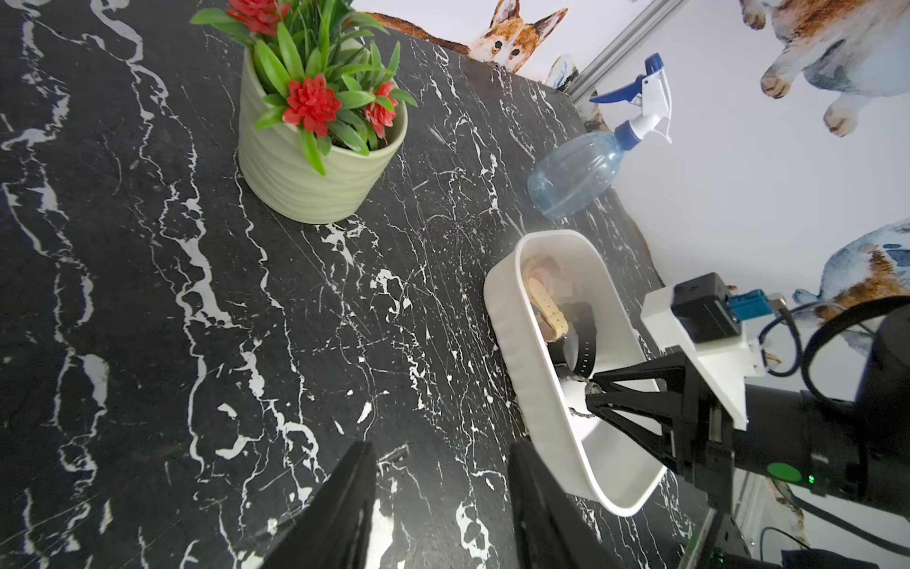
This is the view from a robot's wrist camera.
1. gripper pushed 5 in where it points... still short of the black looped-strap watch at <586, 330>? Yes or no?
Yes
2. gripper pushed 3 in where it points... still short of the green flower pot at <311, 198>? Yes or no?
Yes
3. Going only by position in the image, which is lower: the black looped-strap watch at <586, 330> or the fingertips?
The fingertips
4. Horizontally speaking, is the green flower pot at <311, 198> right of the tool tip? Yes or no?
No
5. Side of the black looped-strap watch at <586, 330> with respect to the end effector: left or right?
right
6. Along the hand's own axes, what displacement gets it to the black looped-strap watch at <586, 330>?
Right by 6.3 in, then down by 4.9 in, then forward by 9.2 in
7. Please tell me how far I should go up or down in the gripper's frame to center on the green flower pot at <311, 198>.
Up by 1.3 in
